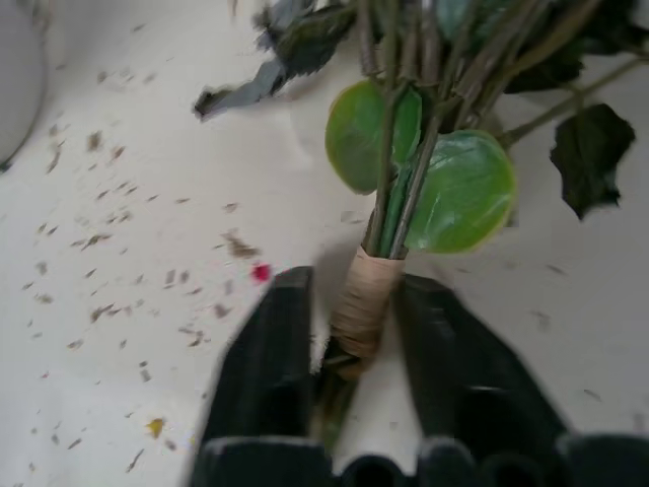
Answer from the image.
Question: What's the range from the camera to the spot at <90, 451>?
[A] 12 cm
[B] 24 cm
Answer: [A] 12 cm

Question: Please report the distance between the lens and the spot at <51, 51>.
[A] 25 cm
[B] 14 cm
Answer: [B] 14 cm

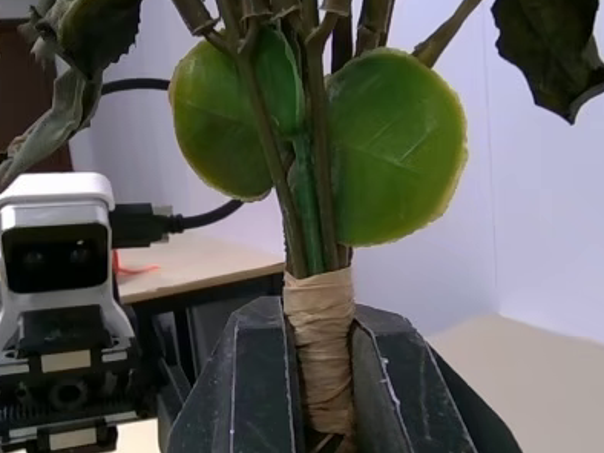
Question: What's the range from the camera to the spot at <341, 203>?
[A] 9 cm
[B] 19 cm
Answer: [A] 9 cm

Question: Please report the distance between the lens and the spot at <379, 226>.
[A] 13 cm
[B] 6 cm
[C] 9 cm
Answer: [C] 9 cm

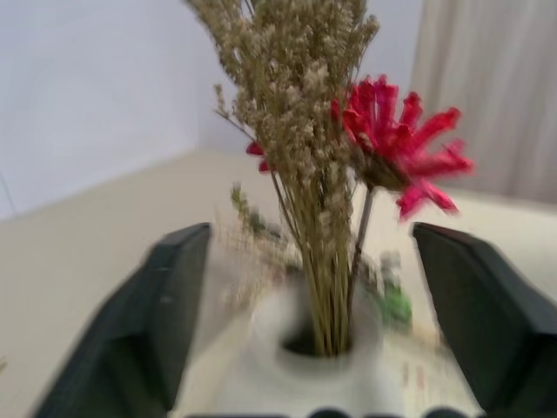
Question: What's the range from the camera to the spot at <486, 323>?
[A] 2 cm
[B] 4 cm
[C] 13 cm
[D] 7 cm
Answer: [D] 7 cm

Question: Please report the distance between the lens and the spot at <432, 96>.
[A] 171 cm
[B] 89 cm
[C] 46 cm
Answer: [B] 89 cm

